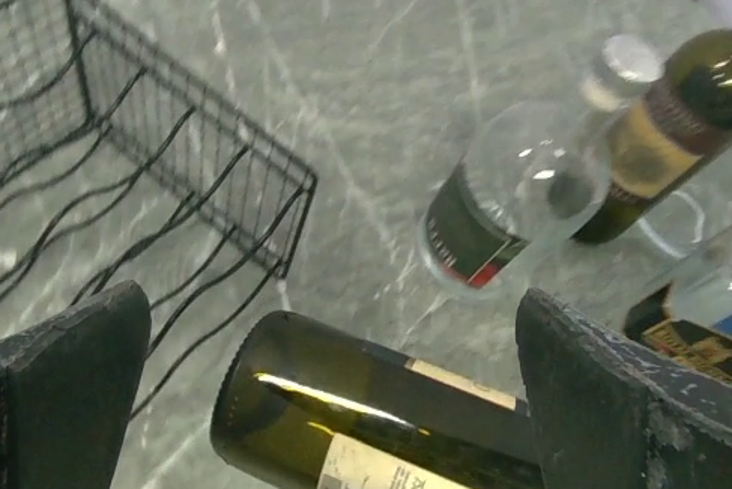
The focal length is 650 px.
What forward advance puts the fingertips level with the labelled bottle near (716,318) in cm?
Along the tool axis, the labelled bottle near (716,318) sits beyond the tool tip by 9.8 centimeters.
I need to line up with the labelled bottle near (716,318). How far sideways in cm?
Lining my fingers up with the labelled bottle near (716,318) takes a sideways move of 19.8 centimeters to the right.
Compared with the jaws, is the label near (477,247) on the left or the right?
Relative to the end effector, the label near (477,247) falls on the right.
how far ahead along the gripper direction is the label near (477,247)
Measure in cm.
The axial distance from the jaws to the label near (477,247) is 18.3 centimeters.
